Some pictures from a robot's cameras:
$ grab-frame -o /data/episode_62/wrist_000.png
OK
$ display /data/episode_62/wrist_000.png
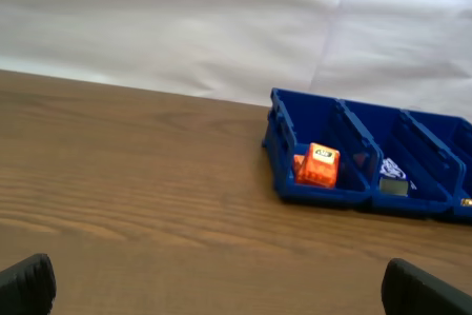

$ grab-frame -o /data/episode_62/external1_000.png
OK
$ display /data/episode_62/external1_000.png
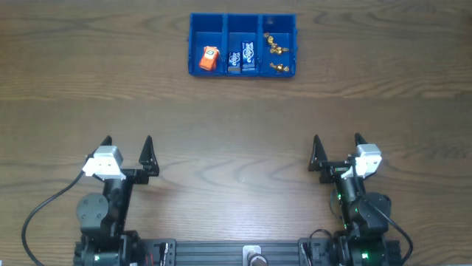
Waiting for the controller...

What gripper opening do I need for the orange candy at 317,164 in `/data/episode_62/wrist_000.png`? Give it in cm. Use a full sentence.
To fit around the orange candy at 317,164 in `/data/episode_62/wrist_000.png`, the fingers should spread 4.0 cm.
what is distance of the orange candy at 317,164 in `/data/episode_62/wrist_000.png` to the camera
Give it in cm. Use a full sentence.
Seen from the camera, the orange candy at 317,164 in `/data/episode_62/wrist_000.png` lies at a depth of 39.4 cm.
